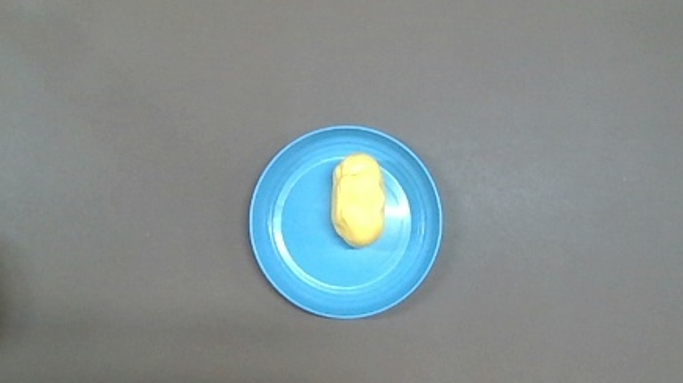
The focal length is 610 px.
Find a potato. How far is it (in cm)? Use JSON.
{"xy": [358, 201], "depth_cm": 60.4}
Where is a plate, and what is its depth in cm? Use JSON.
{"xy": [305, 255], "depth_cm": 63.7}
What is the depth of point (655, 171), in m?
0.654
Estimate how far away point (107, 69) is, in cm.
64.2
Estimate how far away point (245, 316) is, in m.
0.642
